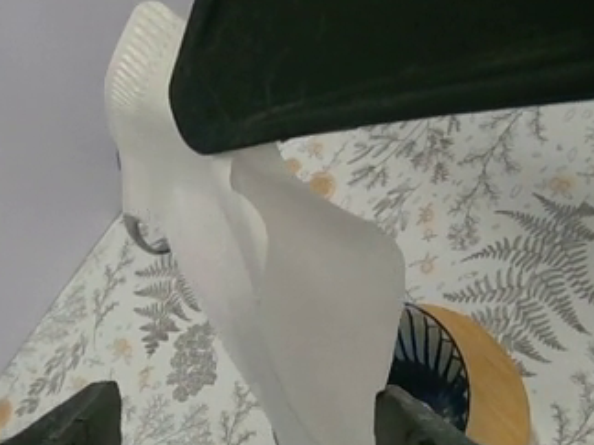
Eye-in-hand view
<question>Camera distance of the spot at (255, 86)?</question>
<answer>0.107 m.</answer>
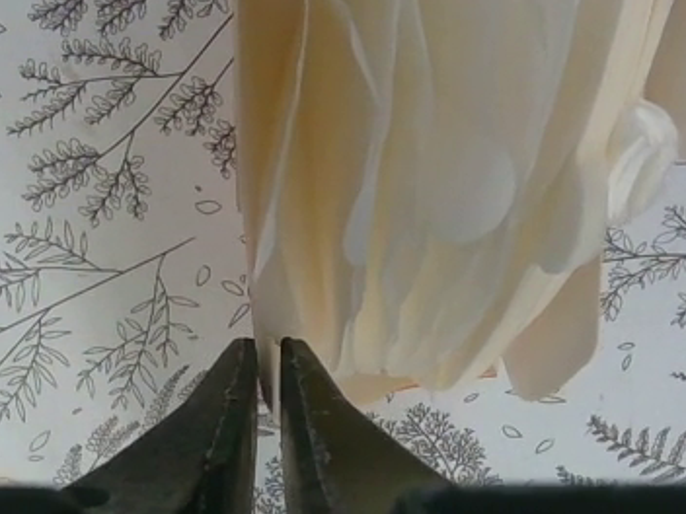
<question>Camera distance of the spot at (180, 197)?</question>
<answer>0.214 m.</answer>
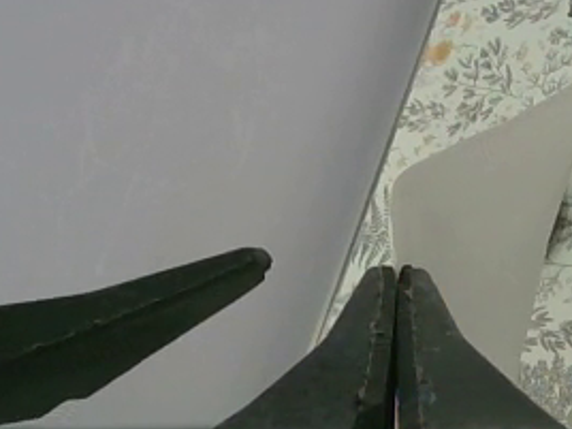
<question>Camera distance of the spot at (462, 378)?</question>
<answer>0.092 m.</answer>
